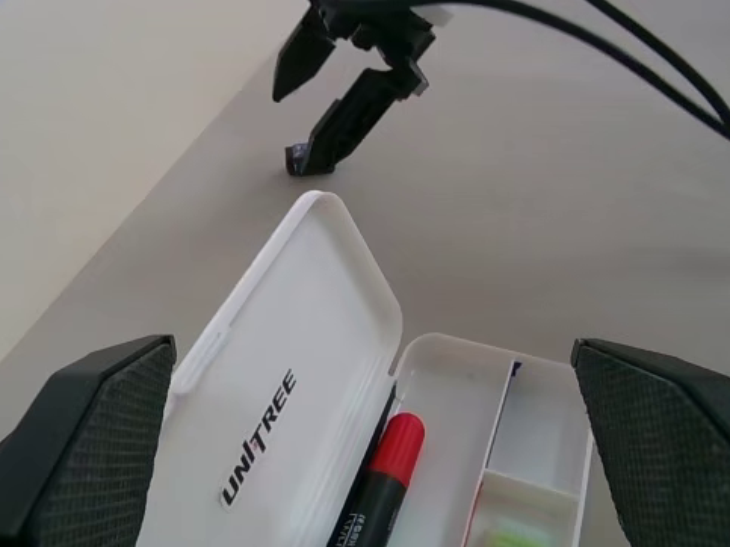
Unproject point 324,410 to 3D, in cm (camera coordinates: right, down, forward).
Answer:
(-1.5, 5.1, 21.7)

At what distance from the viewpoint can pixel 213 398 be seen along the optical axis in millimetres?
166

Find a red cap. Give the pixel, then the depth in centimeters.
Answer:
(396, 445), 24.2 centimeters

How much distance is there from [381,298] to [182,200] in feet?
0.674

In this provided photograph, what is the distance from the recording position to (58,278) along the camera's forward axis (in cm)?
35.8

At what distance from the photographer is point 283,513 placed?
19.3 centimetres

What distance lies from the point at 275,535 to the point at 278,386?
0.161 feet

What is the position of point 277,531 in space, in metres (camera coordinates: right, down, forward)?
(-0.029, 0.085, 0.190)

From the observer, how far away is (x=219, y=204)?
39.3 centimetres

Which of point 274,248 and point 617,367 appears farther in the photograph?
point 274,248

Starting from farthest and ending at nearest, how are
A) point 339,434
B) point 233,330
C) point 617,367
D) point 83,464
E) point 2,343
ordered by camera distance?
point 2,343 > point 339,434 > point 233,330 > point 617,367 > point 83,464

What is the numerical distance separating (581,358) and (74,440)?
79 millimetres

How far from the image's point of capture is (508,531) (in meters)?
0.223

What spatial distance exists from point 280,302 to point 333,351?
37 mm

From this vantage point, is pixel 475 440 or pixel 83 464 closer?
pixel 83 464

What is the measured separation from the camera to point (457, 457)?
9.80 inches

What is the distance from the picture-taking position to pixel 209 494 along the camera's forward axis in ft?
0.537

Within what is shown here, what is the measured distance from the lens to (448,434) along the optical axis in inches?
10.10
